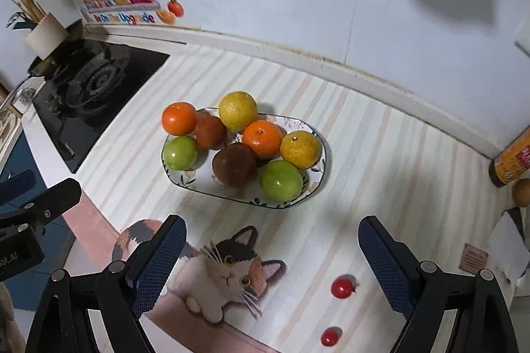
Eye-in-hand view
For the small red fruit near (343, 286) to end up where the oval patterned plate near (200, 179) is, the camera-frame move is 21cm to the left, 14cm up and 10cm forward.
In this photo, the way the brown fruit near (234, 164) must go, left or right, to reach the small red fruit near (343, 286) is right.
The way the brown fruit near (234, 164) must go, vertically in the frame, to land at the small red fruit near (343, 286) is down.
